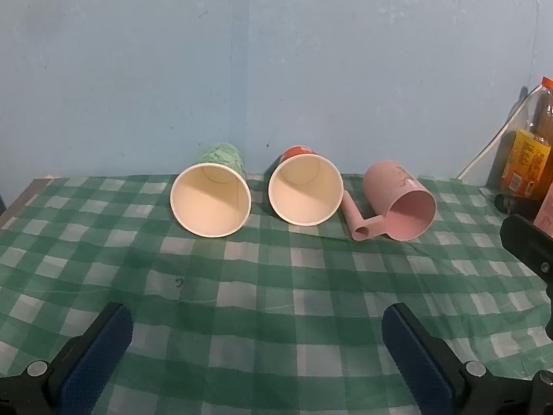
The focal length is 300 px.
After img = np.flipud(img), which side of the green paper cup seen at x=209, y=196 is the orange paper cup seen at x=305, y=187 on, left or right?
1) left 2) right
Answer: 2)
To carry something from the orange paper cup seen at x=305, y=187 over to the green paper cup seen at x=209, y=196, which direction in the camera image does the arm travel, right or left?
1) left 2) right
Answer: 1)
